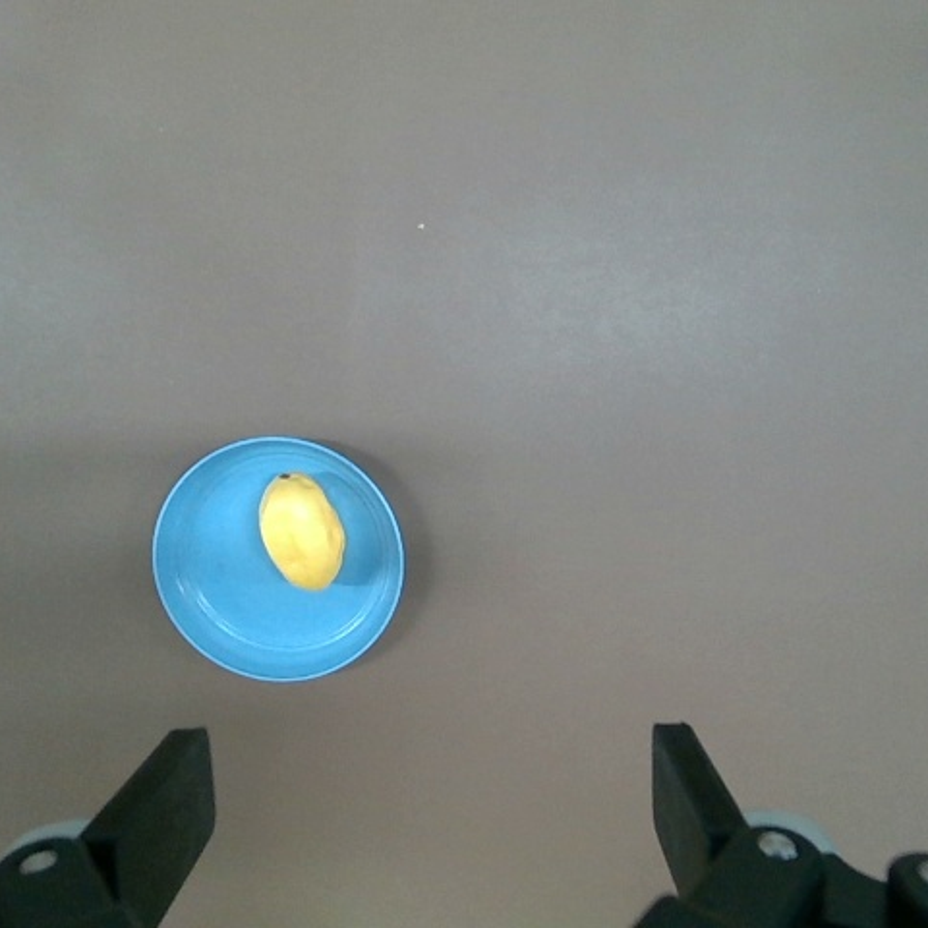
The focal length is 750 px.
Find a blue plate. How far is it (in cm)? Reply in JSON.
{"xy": [269, 629], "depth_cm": 60.9}
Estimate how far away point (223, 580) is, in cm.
60.5
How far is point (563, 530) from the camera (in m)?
0.606
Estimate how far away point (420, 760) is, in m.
0.633
